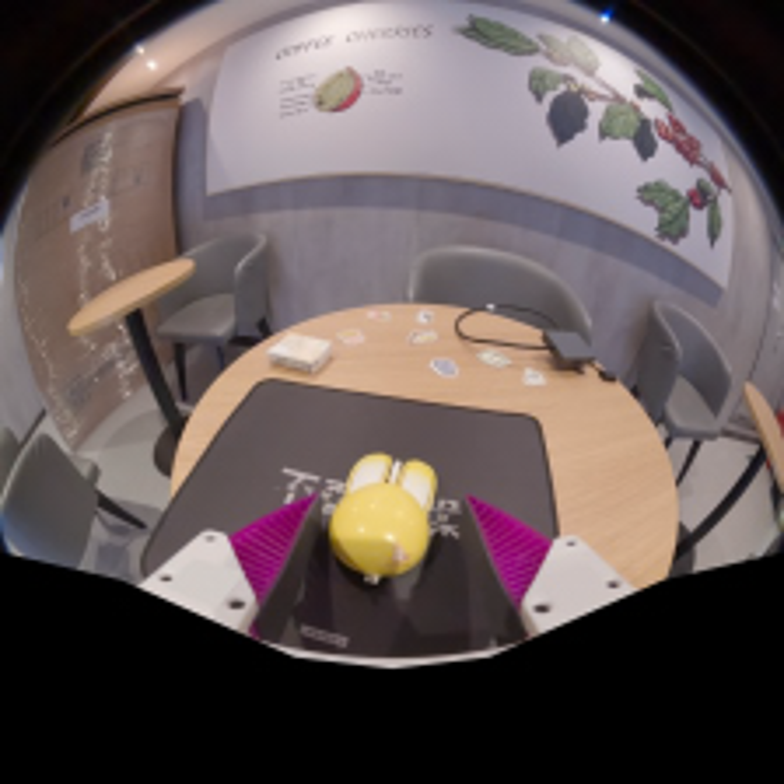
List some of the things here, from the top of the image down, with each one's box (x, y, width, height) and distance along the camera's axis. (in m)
1. gray chair: [158, 234, 115, 165], 1.482 m
2. gray chair: [406, 245, 186, 98], 1.026 m
3. round wooden table: [172, 304, 507, 284], 0.239 m
4. black power adapter: [542, 329, 53, 42], 0.360 m
5. white card box: [266, 332, 66, 42], 0.345 m
6. white sticker: [476, 350, 35, 18], 0.383 m
7. white sticker: [430, 357, 28, 21], 0.358 m
8. white sticker: [522, 368, 24, 17], 0.359 m
9. black mat: [144, 382, 412, 272], 0.250 m
10. yellow toy: [329, 455, 109, 126], 0.156 m
11. white card box: [522, 536, 112, 101], 0.067 m

